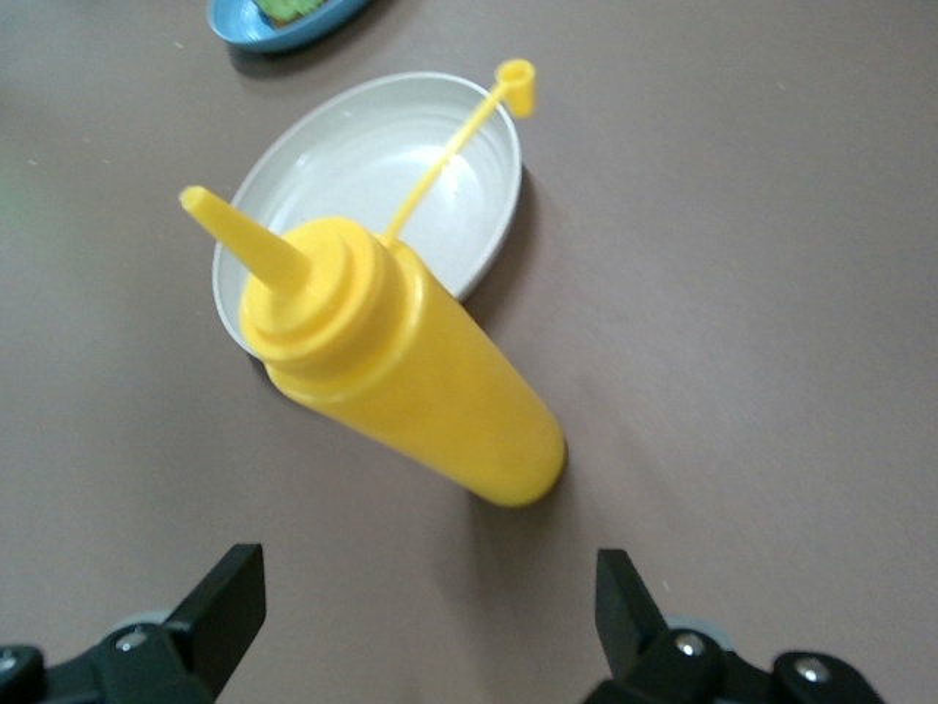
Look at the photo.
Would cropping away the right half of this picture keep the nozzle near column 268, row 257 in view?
Yes
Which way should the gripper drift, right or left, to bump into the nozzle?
Left
